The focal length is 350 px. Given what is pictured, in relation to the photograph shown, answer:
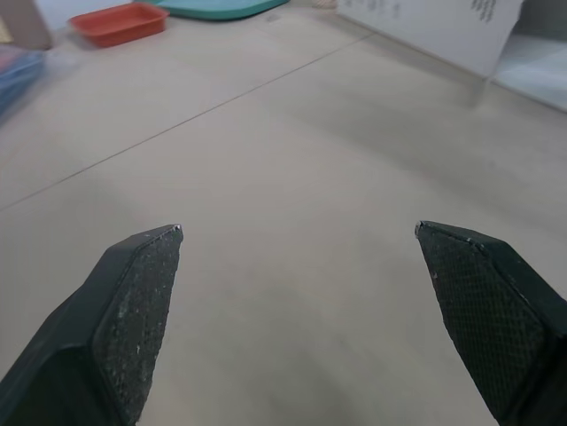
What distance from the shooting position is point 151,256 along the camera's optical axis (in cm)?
7.9

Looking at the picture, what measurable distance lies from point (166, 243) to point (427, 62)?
0.409 metres

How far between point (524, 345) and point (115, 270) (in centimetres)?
7.6

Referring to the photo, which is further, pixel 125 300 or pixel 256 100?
pixel 256 100

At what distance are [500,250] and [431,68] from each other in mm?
378

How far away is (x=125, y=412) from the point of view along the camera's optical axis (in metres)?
0.062

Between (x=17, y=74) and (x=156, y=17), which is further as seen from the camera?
(x=156, y=17)

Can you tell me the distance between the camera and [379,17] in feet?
1.351

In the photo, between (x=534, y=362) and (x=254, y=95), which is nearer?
(x=534, y=362)

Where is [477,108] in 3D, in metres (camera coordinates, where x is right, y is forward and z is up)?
(0.179, 0.318, 0.097)

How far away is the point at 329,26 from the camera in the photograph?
50.2 cm

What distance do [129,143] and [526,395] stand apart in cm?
32.4

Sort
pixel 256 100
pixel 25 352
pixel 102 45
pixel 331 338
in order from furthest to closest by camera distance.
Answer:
pixel 102 45
pixel 256 100
pixel 331 338
pixel 25 352

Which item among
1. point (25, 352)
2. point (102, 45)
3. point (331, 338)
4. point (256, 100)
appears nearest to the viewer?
point (25, 352)

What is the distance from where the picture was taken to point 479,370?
73 millimetres

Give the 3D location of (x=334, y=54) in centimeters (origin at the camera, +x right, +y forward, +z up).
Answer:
(6.3, 43.0, 19.7)

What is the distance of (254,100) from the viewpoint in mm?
355

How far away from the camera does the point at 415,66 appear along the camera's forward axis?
0.394 metres

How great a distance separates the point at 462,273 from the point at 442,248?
0.42 inches

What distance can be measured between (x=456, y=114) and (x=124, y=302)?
0.330m

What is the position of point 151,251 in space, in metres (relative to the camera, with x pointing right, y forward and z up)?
(-0.030, 0.079, -0.009)

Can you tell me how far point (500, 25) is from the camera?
0.984ft

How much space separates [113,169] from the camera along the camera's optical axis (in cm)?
28.4
